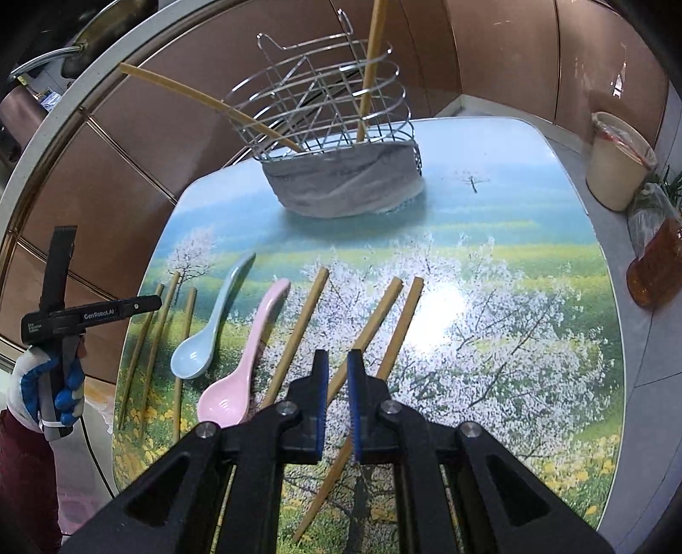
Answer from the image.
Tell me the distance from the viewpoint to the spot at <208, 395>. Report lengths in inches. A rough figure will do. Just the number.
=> 8
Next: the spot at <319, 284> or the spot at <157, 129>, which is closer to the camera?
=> spot at <319, 284>
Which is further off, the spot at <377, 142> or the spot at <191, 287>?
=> spot at <191, 287>
